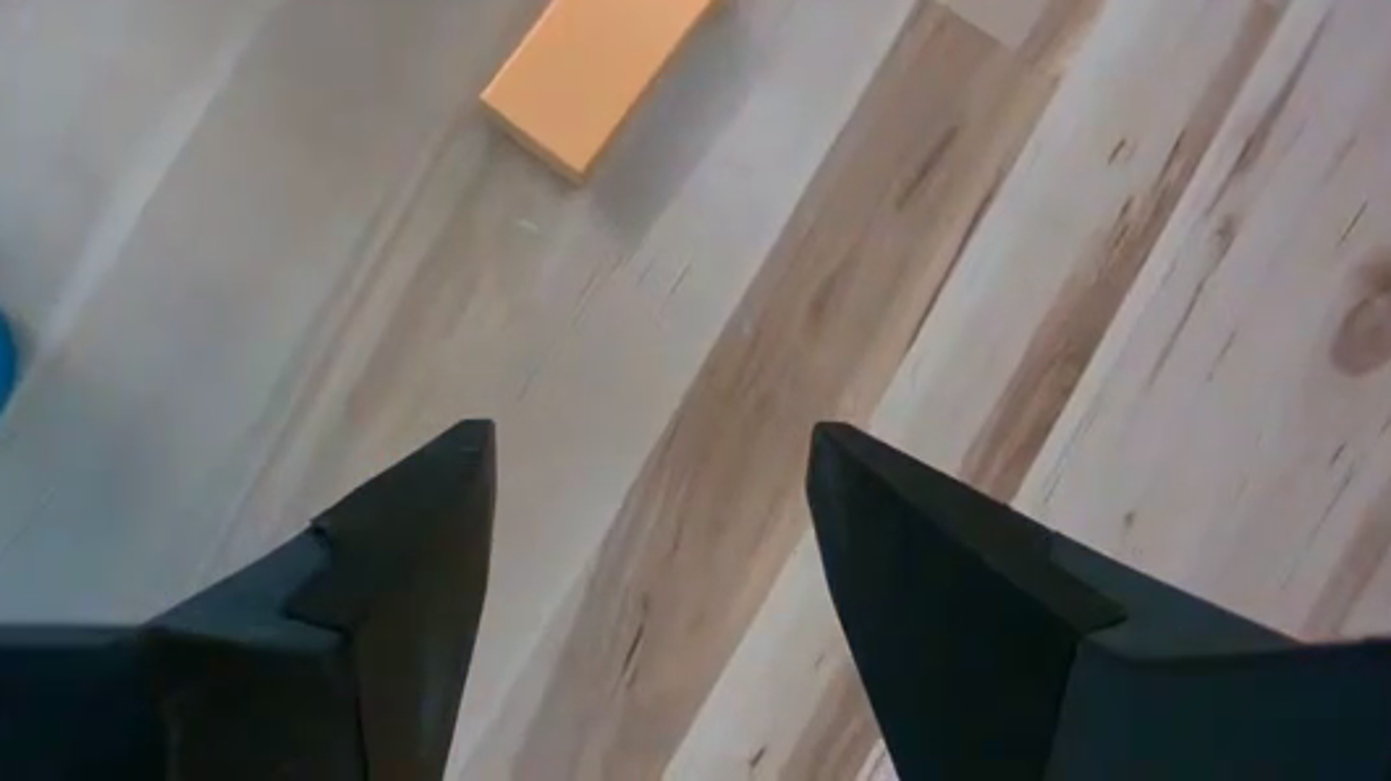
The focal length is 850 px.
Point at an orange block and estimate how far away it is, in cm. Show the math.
Location: (574, 77)
Endpoints: (554, 0), (655, 75)
Span in pixels = √((655 − 554)² + (75 − 0)²) = 126 px
True span ≈ 2.9 cm
Distance = focal length × true span / span in pixels = 850 × 2.9 / 126 = 19.6 cm
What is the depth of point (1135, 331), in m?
0.217
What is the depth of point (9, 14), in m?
0.195
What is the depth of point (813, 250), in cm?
21.0
